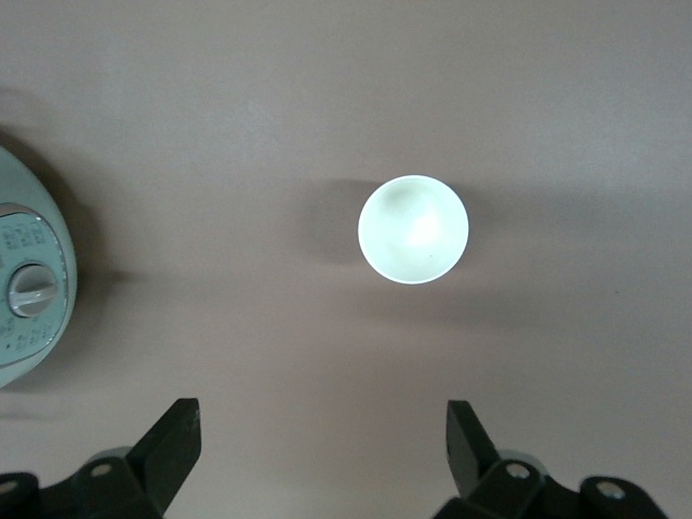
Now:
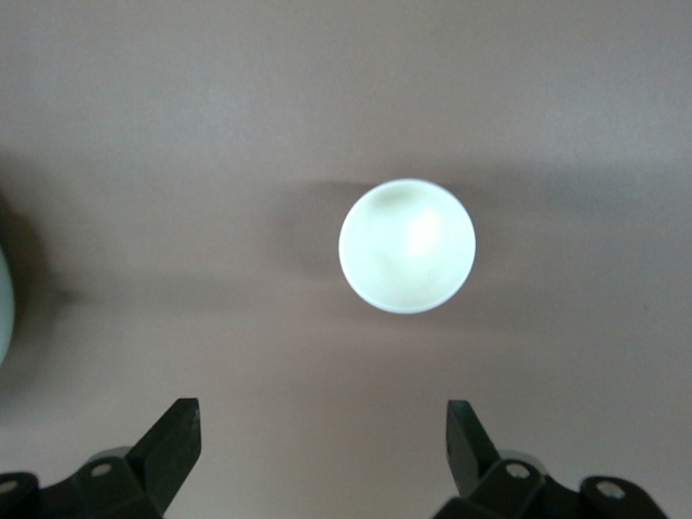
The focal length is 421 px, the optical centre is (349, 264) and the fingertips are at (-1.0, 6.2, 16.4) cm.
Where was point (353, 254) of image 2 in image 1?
[368, 240]
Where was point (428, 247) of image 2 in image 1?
[430, 235]
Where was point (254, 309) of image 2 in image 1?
[279, 291]
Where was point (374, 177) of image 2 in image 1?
[386, 177]
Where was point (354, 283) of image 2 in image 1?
[370, 261]
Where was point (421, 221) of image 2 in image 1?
[424, 213]
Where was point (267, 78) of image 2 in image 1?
[298, 93]
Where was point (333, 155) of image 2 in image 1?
[351, 157]
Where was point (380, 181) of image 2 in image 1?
[390, 178]
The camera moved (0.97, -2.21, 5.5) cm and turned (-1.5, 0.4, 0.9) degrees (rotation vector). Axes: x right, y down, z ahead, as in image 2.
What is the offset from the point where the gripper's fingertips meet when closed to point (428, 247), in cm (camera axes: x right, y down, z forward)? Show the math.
Same point in image 1: (430, 235)
Lens distortion: small
With the camera's turn undone = (430, 235) rotated by (1.5, -0.4, -0.9) degrees = (427, 223)
Disparity in y = 223 − 247 = -24 px
Pixels from centre = 223 − 264 = -41 px
Depth = (focal length × move down − pixels from centre × move ahead) / disparity = (421 × (-2.21) − (-41) × 5.5) / (-24) = (-930.41 − (-225.5)) / (-24) = -704.91 / (-24) = 29.4 cm
Right of the camera = (x − centre x) × depth / focal length = (428 − 349) × 29.4 / 421 = 5.5 cm
Down from the camera = (y − centre y) × depth / focal length = (247 − 264) × 29.4 / 421 = -1.2 cm
Offset = (right, down, depth) − fingertips = (5.5, -1.2, 29.4) − (-1.0, 6.2, 16.4) = (6.5, -7.4, 13.0) cm
If I closed now, would that point be between the fingertips? no
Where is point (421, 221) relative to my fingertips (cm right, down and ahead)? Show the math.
Same point in image 1: (424, 213)
Lens distortion: small
With the camera's turn undone = (424, 213) rotated by (1.5, -0.4, -0.9) degrees = (420, 201)
Disparity in y = 201 − 221 = -20 px
Pixels from centre = 201 − 264 = -63 px
Depth = (focal length × move down − pixels from centre × move ahead) / disparity = (421 × (-2.21) − (-63) × 5.5) / (-20) = (-930.41 − (-346.5)) / (-20) = -583.91 / (-20) = 29.2 cm
Right of the camera = (x − centre x) × depth / focal length = (421 − 349) × 29.2 / 421 = 5.0 cm
Down from the camera = (y − centre y) × depth / focal length = (221 − 264) × 29.2 / 421 = -3.0 cm
Offset = (right, down, depth) − fingertips = (5.0, -3.0, 29.2) − (-1.0, 6.2, 16.4) = (6.0, -9.2, 12.8) cm
If I closed now, would that point be between the fingertips? no
